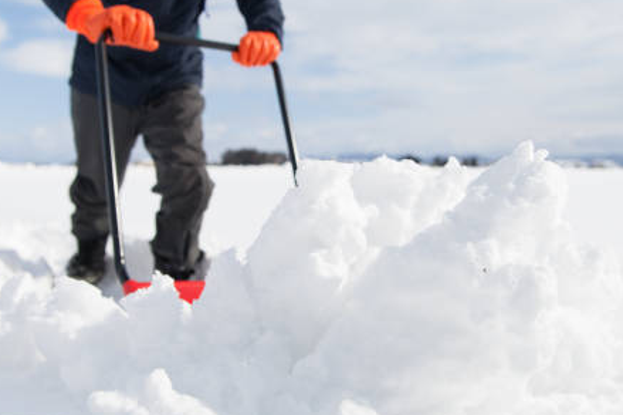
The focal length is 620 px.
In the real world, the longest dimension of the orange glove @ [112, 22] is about 0.26 m.
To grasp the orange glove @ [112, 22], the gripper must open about 0.11 m.
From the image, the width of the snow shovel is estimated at 0.56 m.
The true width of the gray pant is 0.52 m.
